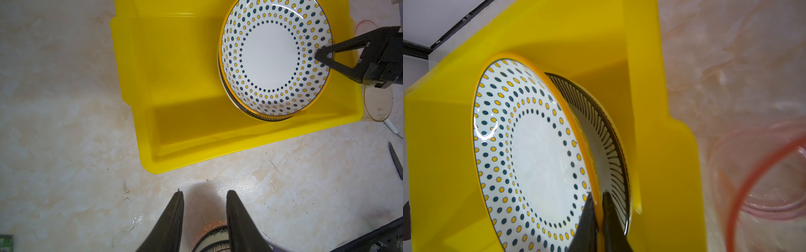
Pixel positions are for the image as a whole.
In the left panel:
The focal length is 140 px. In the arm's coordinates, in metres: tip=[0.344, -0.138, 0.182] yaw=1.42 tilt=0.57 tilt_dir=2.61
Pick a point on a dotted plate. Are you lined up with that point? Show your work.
Dotted plate: at (272, 57)
Where the gripper would land: (180, 156)
Gap right in the image ≈ 0.165 m
Gap up in the image ≈ 0.172 m
Image right, in the arm's axes = (cos(yaw), sin(yaw)) = (cos(1.42), sin(1.42)) = (0.150, 0.989)
Image up, in the arm's axes = (-sin(yaw), cos(yaw)) = (-0.989, 0.150)
Move = gap right · image right + gap up · image up = 0.165 · (0.150, 0.989) + 0.172 · (-0.989, 0.150) = (-0.145, 0.189) m
Target = tip + move = (0.344, -0.138) + (-0.145, 0.189) = (0.199, 0.051) m
Distance to move = √((-0.145)² + 0.189²) = 0.238 m
Lined up (within 0.02 m)? 0.238 ≥ 0.02, so no
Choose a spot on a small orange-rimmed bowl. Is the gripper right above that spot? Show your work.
Small orange-rimmed bowl: at (215, 237)
Where the gripper would land: (180, 156)
Gap right in the image ≈ 0.045 m
Gap up in the image ≈ -0.101 m
Image right, in the arm's axes = (cos(yaw), sin(yaw)) = (cos(1.42), sin(1.42)) = (0.150, 0.989)
Image up, in the arm's axes = (-sin(yaw), cos(yaw)) = (-0.989, 0.150)
Move = gap right · image right + gap up · image up = 0.045 · (0.150, 0.989) + (-0.101) · (-0.989, 0.150) = (0.107, 0.029) m
Target = tip + move = (0.344, -0.138) + (0.107, 0.029) = (0.451, -0.109) m
Distance to move = √(0.107² + 0.029²) = 0.111 m
Lined up (within 0.02 m)? 0.111 ≥ 0.02, so no
